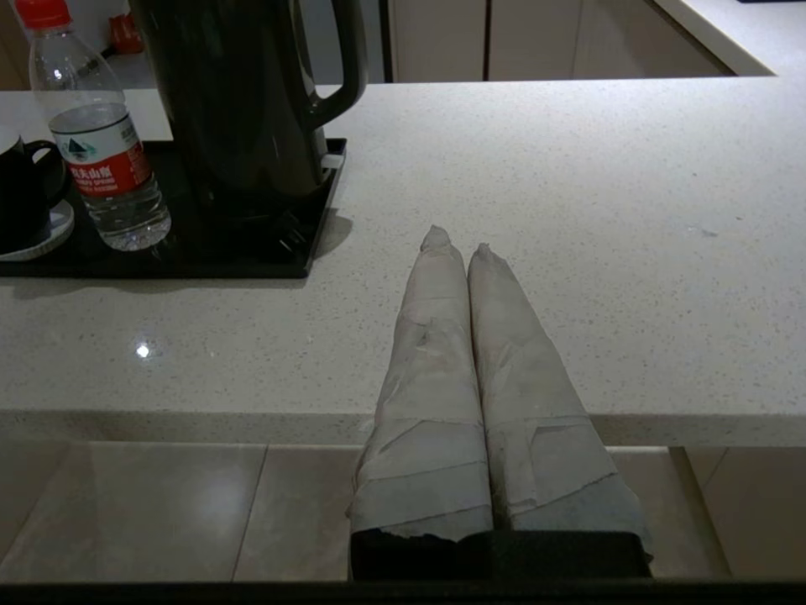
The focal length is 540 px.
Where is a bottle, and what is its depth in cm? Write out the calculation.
Pixel: (70, 74)
Endpoints: (53, 136), (125, 105)
Size in the image = √((125 − 53)² + (136 − 105)²) = 78 px
Actual size ≈ 5.9 cm
Depth = focal length × actual size ÷ size in the image = 540 × 5.9 ÷ 78 = 40.8 cm
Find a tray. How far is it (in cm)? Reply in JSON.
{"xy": [269, 250], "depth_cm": 46.5}
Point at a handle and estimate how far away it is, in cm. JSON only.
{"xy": [328, 107], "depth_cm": 48.4}
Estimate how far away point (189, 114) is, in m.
0.446
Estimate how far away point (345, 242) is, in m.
0.482
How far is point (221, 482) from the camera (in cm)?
120.1
